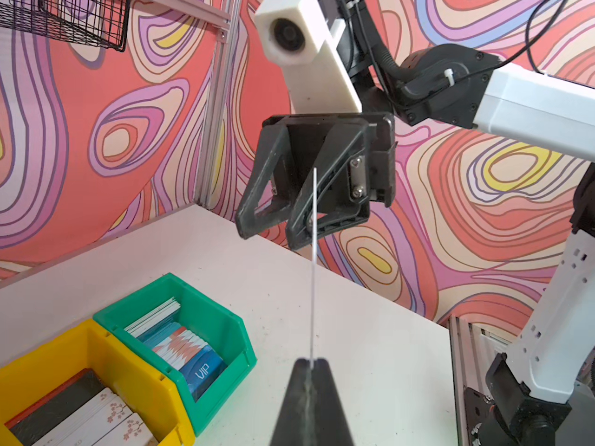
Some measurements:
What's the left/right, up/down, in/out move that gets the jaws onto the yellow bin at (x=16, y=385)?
left 30.1 cm, then down 21.5 cm, then forward 14.5 cm
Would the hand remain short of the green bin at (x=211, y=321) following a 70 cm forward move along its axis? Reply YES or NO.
NO
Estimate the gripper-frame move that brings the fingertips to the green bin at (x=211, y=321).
left 14.3 cm, then down 26.9 cm, then forward 27.7 cm
